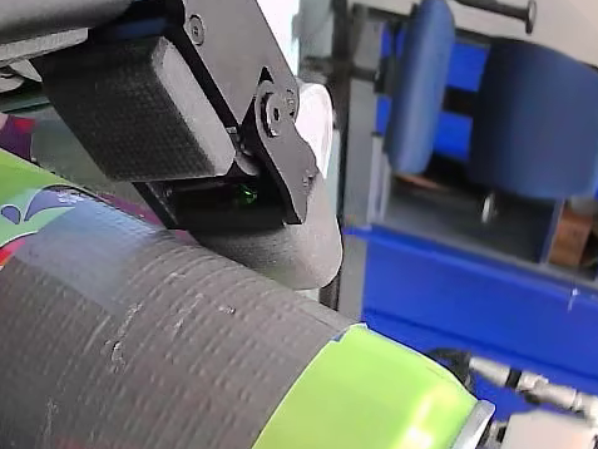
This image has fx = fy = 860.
I'm checking: the spot at <465, 354> further than 1.3 meters from the camera?
[a] No
[b] Yes
=> [b]
Find out if the spot at <593, 286> is farther than 2.1 meters from the camera
[a] Yes
[b] No
=> [a]
Does the spot at <537, 79> lie farther from the camera than the spot at <522, 256>?
[a] Yes
[b] No
=> [b]
need distance the spot at <593, 286> to the spot at <465, 354>
[a] 0.10 meters
[b] 0.21 meters
[c] 0.97 meters
[d] 0.45 meters
=> [c]
From this vantage point, how far off is the spot at <577, 26>?
[a] 3.99 meters
[b] 2.52 meters
[c] 10.00 meters
[d] 6.32 meters
=> [b]
Between the spot at <484, 237> and the spot at <577, 26>, what's the distance?
[a] 1.04 meters
[b] 2.21 meters
=> [a]
Give an estimate of the distance between the spot at <537, 79> and the spot at <579, 410>.
[a] 1.98 meters
[b] 0.94 meters
=> [b]
Where along the depth axis is the spot at <579, 410>, counting from the camera?
[a] 2.04 meters
[b] 2.94 meters
=> [a]
